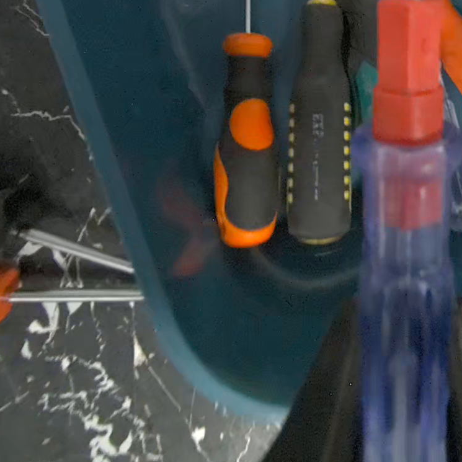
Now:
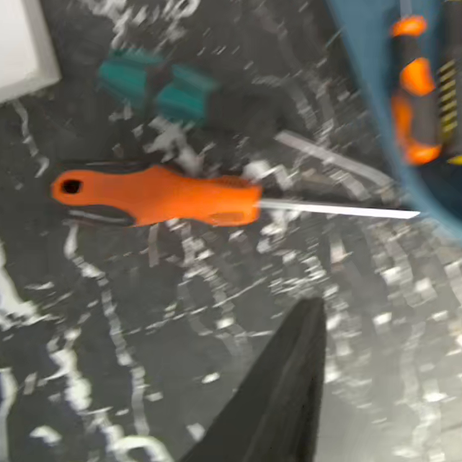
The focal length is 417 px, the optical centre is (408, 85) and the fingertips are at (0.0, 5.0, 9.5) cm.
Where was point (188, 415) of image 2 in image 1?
out of view
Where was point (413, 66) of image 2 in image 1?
[246, 106]
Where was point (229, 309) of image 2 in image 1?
out of view
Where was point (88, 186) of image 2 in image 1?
out of view
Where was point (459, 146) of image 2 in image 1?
[300, 226]
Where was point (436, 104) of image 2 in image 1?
[274, 164]
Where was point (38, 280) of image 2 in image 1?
out of view
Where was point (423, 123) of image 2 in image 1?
[249, 193]
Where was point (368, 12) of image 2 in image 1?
[202, 14]
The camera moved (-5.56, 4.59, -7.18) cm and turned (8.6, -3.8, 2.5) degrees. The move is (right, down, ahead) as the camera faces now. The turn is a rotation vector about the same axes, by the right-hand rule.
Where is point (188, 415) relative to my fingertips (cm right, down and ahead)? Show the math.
In image 1: out of view, so can't triangulate
Estimated depth ≈ 20.7 cm
Right of the camera ≈ -10.9 cm
Down from the camera ≈ 15.4 cm
From the fingertips = (right, down, depth) - fingertips = (-10.9, 15.4, 20.7) - (0.0, 5.0, 9.5) = (-10.9, 10.4, 11.2) cm
Between the fingers? no
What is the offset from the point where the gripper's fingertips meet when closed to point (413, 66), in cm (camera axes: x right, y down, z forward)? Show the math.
In image 1: (246, 106)
Lens distortion: small
Without the rotation = (246, 106) rotated by (-8.6, 3.8, -2.5) degrees = (277, 175)
Parallax in x = 277 - 413 = -136 px
Pixels from centre = 277 - 408 = -131 px
Depth = (focal length * move right - pixels from centre * move ahead) / parallax = (417 * (-5.56) - (-131) * (-7.18)) / (-136) = (-2318.52 - 940.58) / (-136) = -3259.1 / (-136) = 24.0 cm
Right of the camera = (x - centre x) * depth / focal length = (413 - 408) * 24.0 / 417 = 0.3 cm
Down from the camera = (y - centre y) * depth / focal length = (66 - 85) * 24.0 / 417 = -1.1 cm
From the fingertips = (right, down, depth) - fingertips = (0.3, -1.1, 24.0) - (0.0, 5.0, 9.5) = (0.3, -6.1, 14.5) cm
Between the fingers? no
